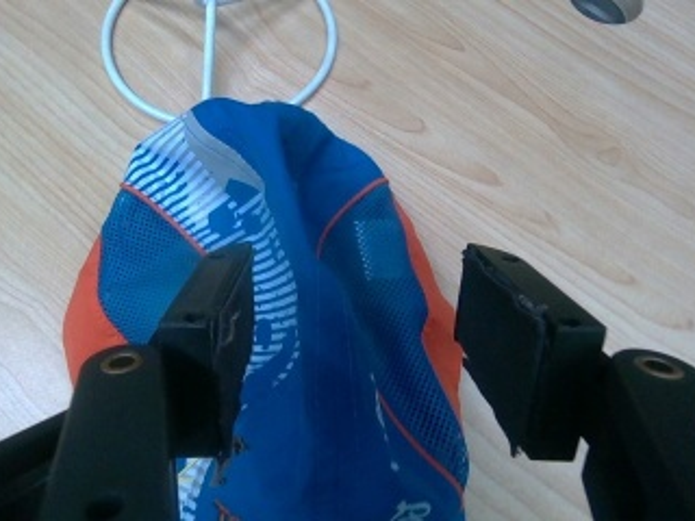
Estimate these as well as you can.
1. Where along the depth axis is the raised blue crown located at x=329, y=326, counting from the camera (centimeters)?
14.0 cm, roughly.
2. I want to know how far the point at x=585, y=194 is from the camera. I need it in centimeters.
Maybe 27.0 cm.
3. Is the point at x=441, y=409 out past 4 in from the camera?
Yes.
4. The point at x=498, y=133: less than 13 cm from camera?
No.
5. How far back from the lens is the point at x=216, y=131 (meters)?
About 0.166 m.
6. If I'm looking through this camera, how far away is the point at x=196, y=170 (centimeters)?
It's about 18.0 cm away.
